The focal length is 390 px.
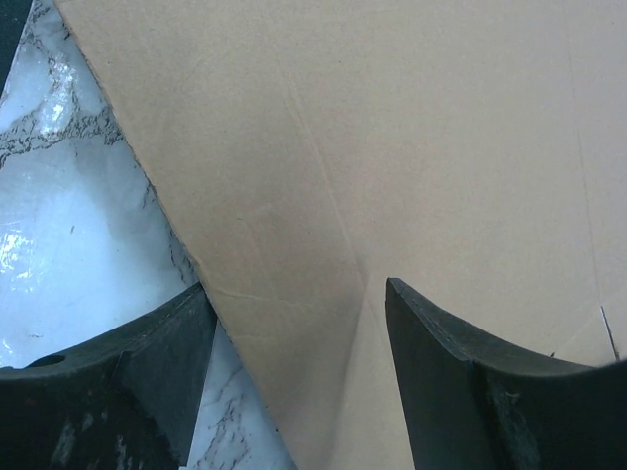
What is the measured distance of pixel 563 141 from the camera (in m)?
0.240

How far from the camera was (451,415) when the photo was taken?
0.230ft

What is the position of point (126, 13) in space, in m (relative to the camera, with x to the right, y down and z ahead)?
(-0.065, -0.077, 0.134)

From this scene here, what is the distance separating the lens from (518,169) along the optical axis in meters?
0.223

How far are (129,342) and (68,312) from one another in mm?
79

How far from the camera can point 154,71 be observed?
13.9cm

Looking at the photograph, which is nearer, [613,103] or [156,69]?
[156,69]

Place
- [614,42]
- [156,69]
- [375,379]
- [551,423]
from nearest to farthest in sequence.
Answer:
[551,423]
[156,69]
[375,379]
[614,42]

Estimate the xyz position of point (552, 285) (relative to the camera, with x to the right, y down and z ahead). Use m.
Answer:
(0.148, 0.031, 0.237)

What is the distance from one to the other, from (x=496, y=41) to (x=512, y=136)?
53mm

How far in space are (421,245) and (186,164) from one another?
0.385 feet

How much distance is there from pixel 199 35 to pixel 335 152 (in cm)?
7.0

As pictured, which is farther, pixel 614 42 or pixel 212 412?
pixel 614 42

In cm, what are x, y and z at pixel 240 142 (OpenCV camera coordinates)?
(-2.9, -3.6, 15.4)

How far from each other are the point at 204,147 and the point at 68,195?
0.178 feet

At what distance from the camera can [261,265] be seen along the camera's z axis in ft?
0.530

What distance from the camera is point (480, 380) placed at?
0.057 meters

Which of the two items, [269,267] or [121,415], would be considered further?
[269,267]

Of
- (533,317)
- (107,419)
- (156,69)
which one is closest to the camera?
(107,419)

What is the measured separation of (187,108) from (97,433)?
0.116 m

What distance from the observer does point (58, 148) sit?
0.476ft

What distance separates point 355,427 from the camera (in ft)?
0.622

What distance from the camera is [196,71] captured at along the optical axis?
0.478 feet
